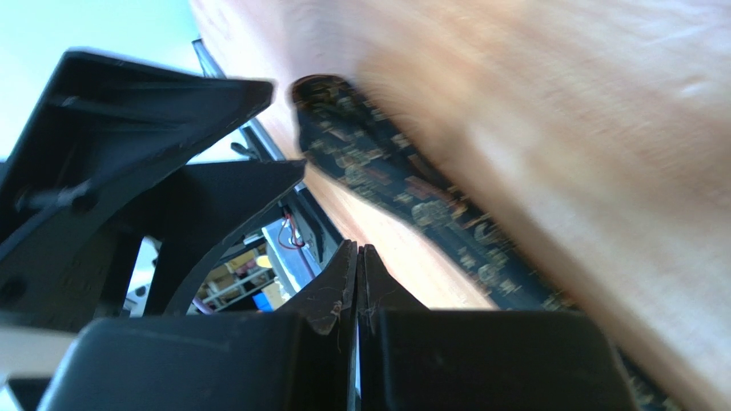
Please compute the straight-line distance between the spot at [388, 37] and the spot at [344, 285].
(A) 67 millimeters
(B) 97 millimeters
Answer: B
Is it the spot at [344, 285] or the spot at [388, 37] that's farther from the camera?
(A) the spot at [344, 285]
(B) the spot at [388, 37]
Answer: B
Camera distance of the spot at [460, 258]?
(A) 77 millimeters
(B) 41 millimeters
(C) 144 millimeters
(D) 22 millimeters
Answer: C
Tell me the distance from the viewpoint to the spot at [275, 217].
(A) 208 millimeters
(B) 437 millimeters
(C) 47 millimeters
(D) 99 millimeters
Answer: B
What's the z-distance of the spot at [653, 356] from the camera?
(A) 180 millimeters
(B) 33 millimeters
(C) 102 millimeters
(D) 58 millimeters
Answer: C
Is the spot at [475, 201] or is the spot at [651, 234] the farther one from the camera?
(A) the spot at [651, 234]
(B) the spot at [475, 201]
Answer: B
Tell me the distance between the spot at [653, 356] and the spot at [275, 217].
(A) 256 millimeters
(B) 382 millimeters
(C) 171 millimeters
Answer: B
